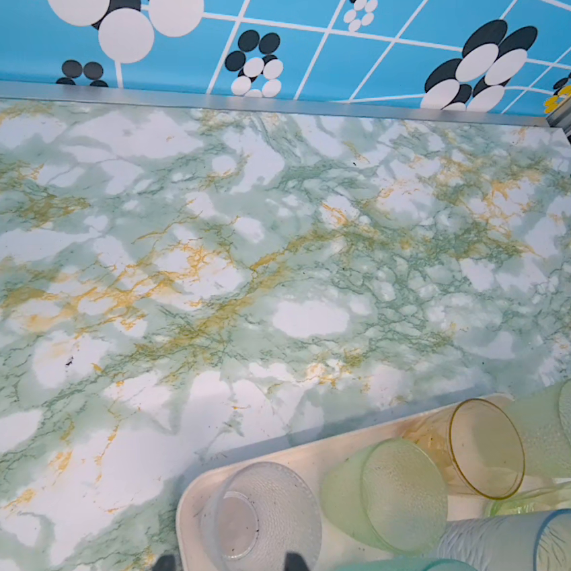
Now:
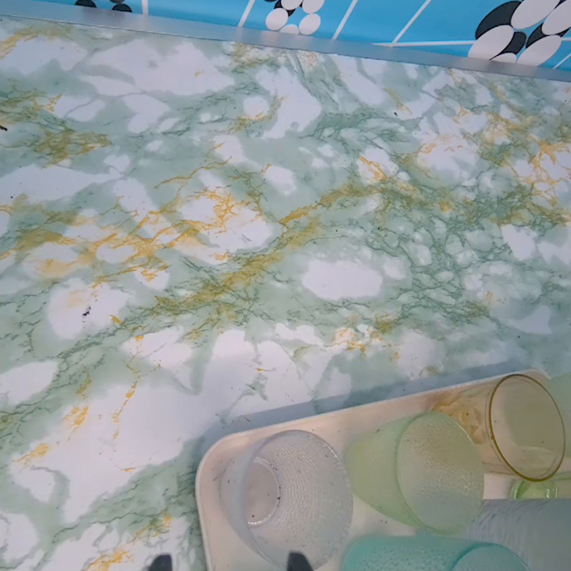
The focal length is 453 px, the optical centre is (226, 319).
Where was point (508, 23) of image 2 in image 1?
[453, 77]
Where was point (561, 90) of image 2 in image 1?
[508, 133]
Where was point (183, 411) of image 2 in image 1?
[163, 451]
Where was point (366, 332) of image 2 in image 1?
[336, 366]
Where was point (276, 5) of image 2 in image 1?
[239, 73]
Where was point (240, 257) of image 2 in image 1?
[213, 302]
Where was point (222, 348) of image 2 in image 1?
[199, 389]
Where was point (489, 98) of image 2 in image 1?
[442, 144]
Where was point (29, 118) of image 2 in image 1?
[14, 186]
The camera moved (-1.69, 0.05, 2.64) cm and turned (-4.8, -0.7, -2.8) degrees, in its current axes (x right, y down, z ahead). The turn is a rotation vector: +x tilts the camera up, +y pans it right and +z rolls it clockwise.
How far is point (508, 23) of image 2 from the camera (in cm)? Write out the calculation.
Same point in image 1: (453, 77)
Lens distortion: small, but non-square pixels can throw off triangulation
Estimated depth ≈ 57.2 cm
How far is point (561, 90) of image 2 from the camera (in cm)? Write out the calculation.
Same point in image 1: (508, 133)
Lens distortion: small, but non-square pixels can throw off triangulation
Estimated depth ≈ 61.6 cm
